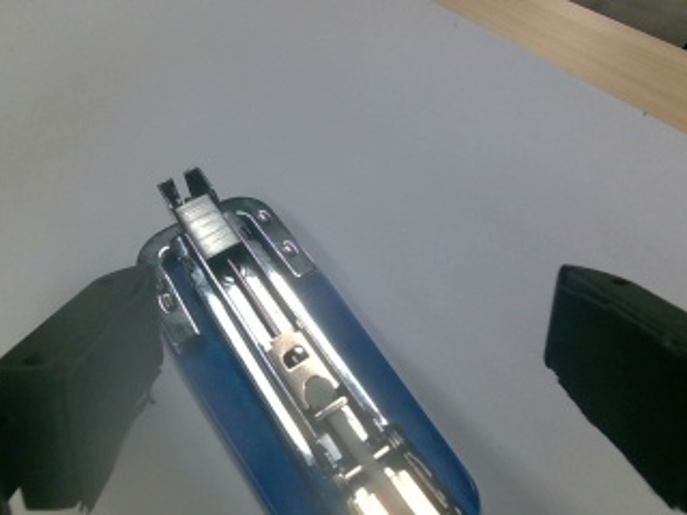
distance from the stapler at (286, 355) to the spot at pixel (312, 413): 1.7 cm.
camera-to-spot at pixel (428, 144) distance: 21.4 cm.
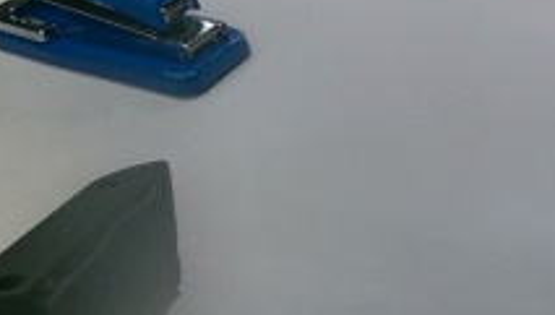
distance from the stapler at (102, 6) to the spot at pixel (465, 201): 19.0 cm.
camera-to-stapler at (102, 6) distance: 27.9 cm.
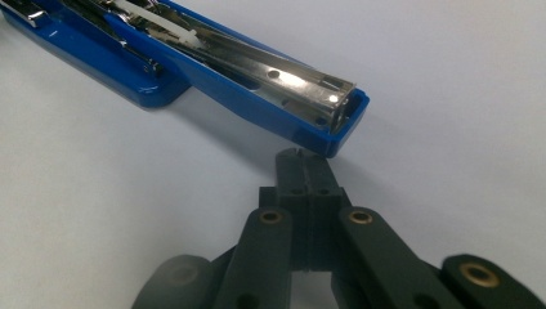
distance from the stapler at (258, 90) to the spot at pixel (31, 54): 14.1 cm.
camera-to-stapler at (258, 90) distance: 9.6 cm.
